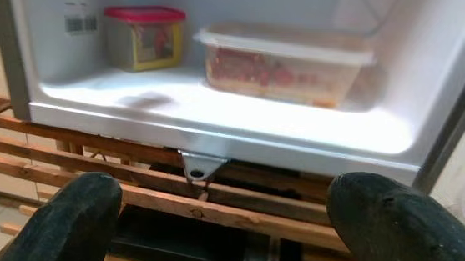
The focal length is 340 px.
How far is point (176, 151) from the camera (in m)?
0.34
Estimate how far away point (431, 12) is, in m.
0.28
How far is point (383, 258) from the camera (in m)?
0.08
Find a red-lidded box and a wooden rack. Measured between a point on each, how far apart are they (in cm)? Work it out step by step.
Red-lidded box: at (144, 35), depth ~ 40.7 cm
Wooden rack: at (182, 207), depth ~ 27.3 cm
Offset across the image ~ 19.7 cm
Depth offset = 40.7 - 27.3 = 13.4 cm
Distance = sqrt(offset across the image**2 + depth offset**2) = sqrt(19.7**2 + 13.4**2) = 23.8 cm
